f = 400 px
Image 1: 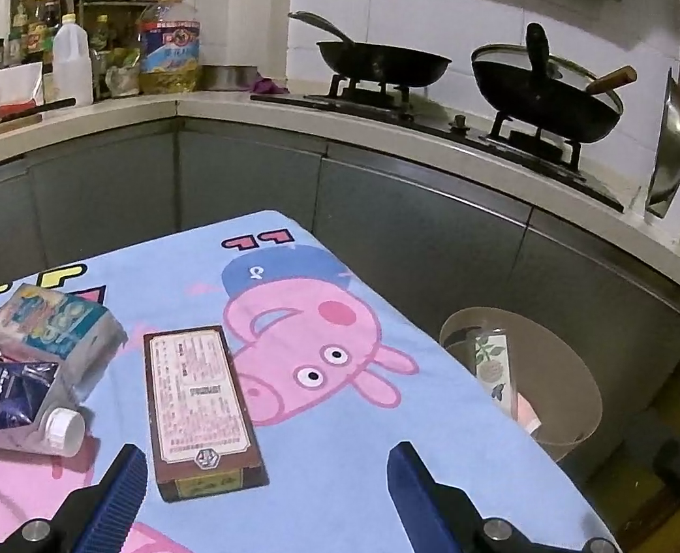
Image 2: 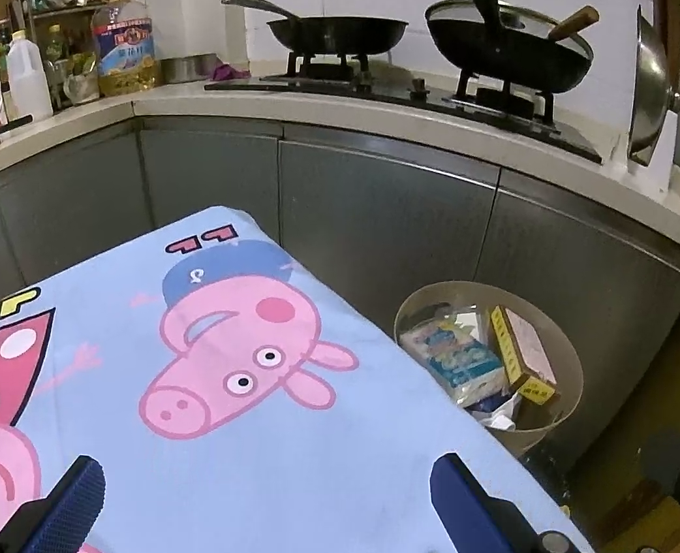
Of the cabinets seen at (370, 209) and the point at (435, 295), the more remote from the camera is the cabinets seen at (370, 209).
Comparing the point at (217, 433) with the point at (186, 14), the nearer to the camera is the point at (217, 433).
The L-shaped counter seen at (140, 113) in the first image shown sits 29 inches from the camera.
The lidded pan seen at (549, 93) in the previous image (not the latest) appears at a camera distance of 22 inches.
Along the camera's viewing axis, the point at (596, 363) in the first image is 24 inches out.
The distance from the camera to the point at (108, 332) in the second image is 12 inches.
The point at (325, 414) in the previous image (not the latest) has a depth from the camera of 10 inches.
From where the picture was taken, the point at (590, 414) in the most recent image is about 25 inches away.
